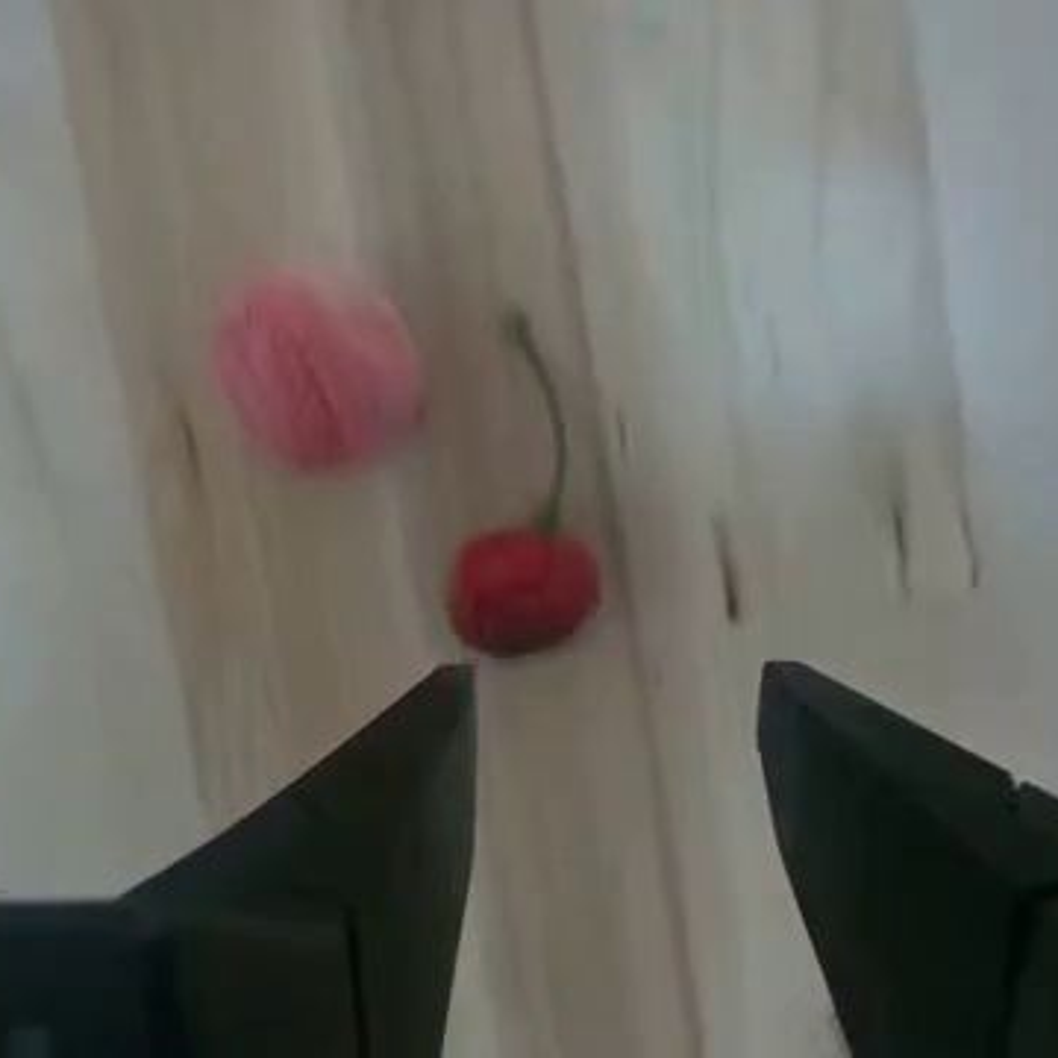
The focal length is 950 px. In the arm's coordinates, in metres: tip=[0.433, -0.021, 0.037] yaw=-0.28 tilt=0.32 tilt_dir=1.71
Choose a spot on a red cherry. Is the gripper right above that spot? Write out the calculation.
Red cherry: at (527, 589)
Where the gripper would land: (632, 628)
Offset right in the picture ≈ -0.015 m
Offset up in the picture ≈ 0.008 m
Picture right, in the arm's axes = (cos(yaw), sin(yaw)) = (cos(-0.28), sin(-0.28)) = (0.961, -0.276)
Picture up, in the arm's axes = (-sin(yaw), cos(yaw)) = (0.276, 0.961)
Move = offset right × picture right + offset up × picture up = -0.015 × (0.961, -0.276) + 0.008 × (0.276, 0.961) = (-0.012, 0.012) m
Target = tip + move = (0.433, -0.021) + (-0.012, 0.012) = (0.421, -0.009) m
Length of the move = √((-0.012)² + 0.012²) = 0.017 m
Lined up (within 0.02 m)? 0.017 < 0.02, so yes
